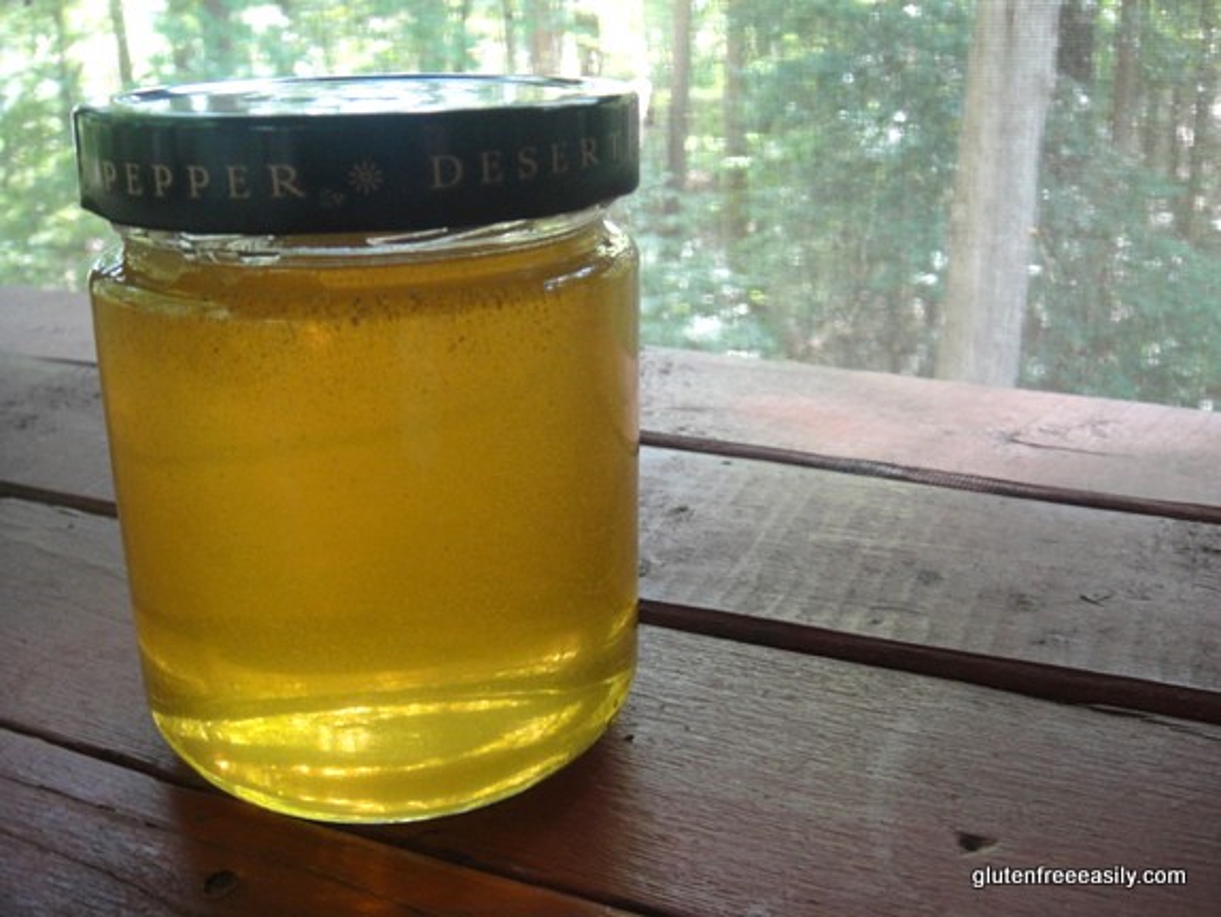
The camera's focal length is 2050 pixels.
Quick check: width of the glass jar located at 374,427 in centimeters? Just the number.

8.2

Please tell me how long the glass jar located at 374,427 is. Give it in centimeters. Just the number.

11.5

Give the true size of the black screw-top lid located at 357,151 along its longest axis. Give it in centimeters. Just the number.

8.2

